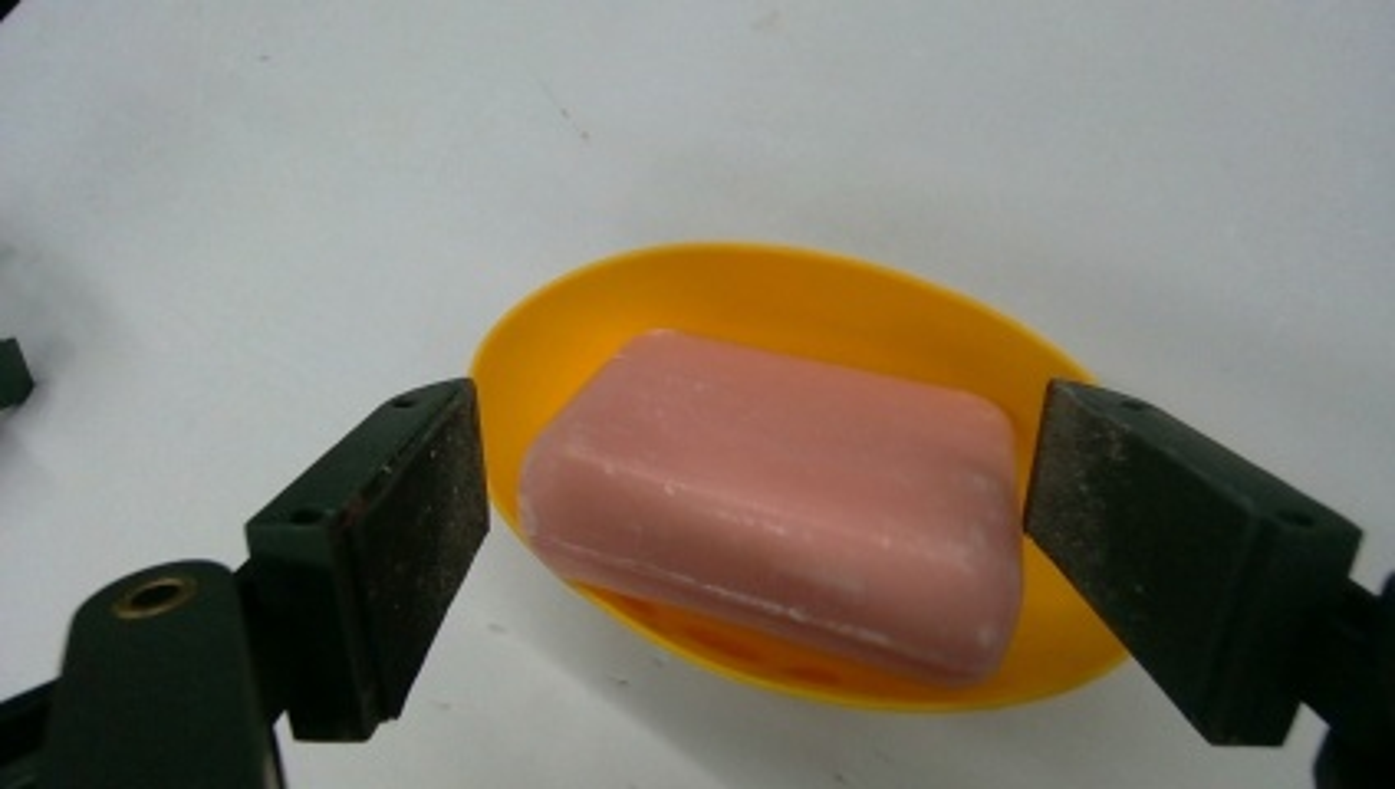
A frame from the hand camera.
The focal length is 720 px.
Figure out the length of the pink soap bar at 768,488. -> 7.2 cm.
